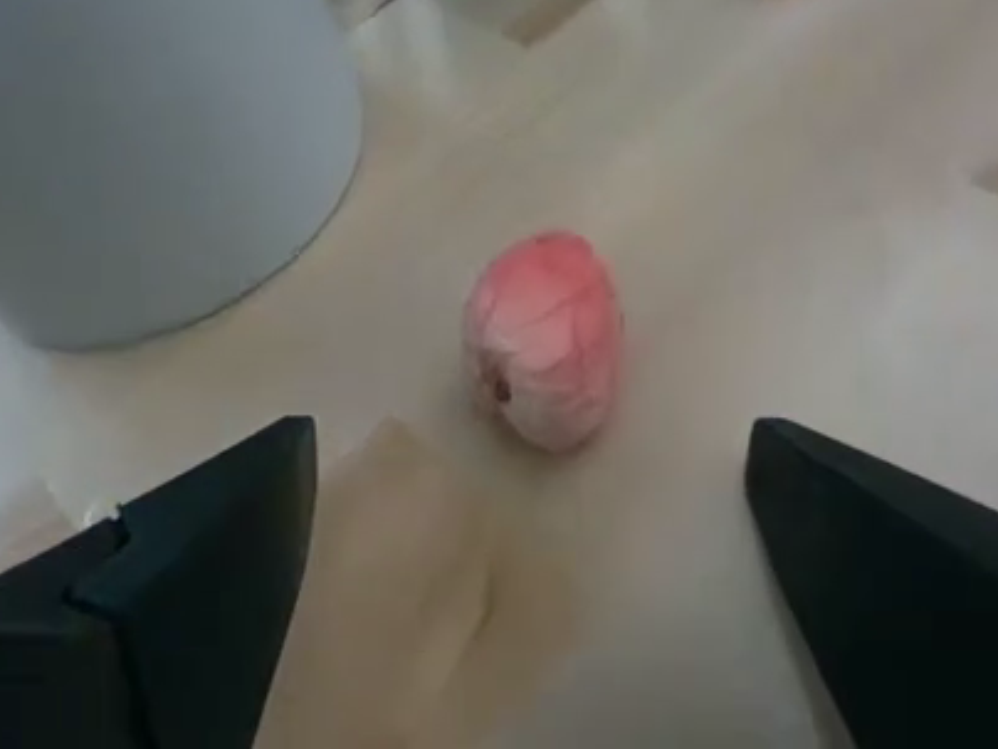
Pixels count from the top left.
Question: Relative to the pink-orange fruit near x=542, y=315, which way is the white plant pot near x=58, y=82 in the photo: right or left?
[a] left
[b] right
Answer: [a] left

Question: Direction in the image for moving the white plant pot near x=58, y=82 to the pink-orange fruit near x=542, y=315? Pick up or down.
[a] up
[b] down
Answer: [b] down

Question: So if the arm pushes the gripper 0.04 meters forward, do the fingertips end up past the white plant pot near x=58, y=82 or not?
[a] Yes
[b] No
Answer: [a] Yes

